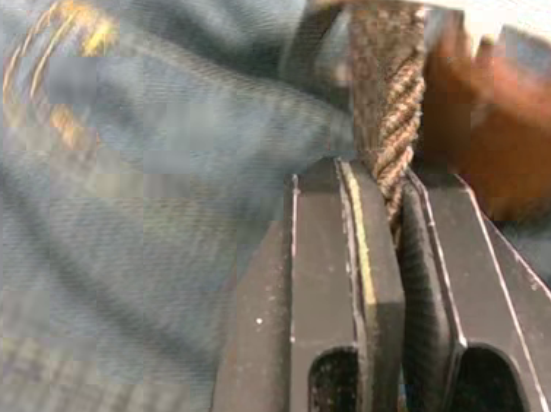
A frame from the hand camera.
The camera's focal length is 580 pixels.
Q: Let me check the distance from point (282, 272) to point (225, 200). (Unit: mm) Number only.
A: 71
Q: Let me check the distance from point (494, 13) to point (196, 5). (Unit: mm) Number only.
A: 111
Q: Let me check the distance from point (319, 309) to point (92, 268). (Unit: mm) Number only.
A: 79
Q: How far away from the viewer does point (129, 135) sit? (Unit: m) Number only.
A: 0.143
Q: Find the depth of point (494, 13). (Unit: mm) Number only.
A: 70
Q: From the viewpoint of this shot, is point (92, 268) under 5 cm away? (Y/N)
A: N
